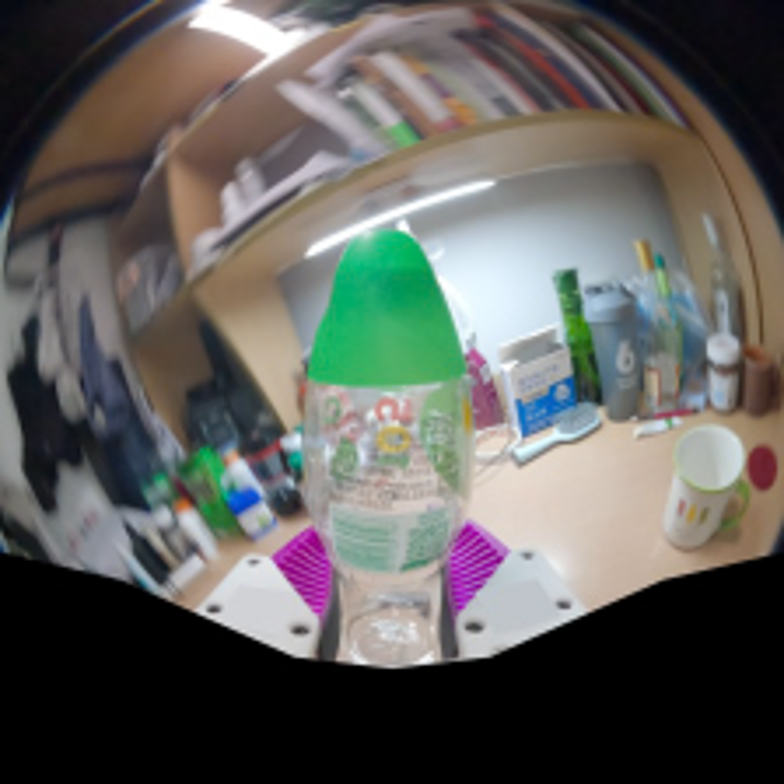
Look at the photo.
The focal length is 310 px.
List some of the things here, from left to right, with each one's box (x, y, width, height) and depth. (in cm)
blue and white box: [497, 326, 81, 112]; 46.0 cm
green bottle: [553, 270, 49, 132]; 43.8 cm
gray shaker bottle: [584, 284, 56, 136]; 34.2 cm

